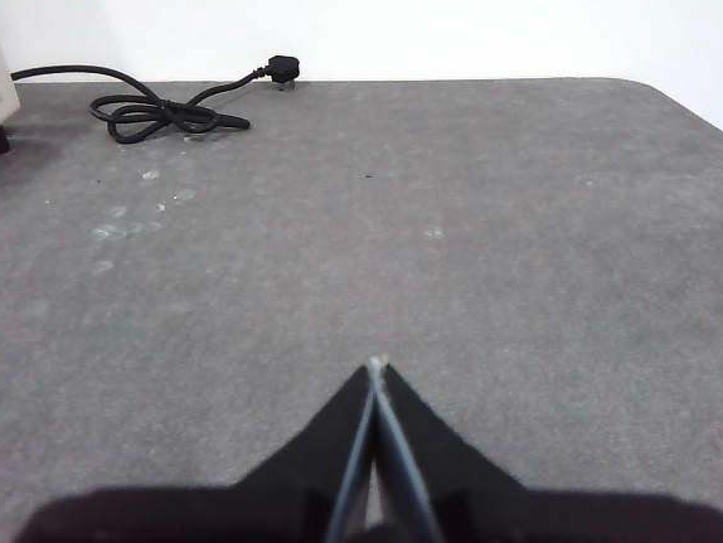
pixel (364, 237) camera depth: 40.4 centimeters
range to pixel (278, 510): 5.5 centimeters
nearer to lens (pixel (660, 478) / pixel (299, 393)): Pixel (660, 478)
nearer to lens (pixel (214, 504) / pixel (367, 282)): Pixel (214, 504)
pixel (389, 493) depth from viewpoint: 10.4 centimeters
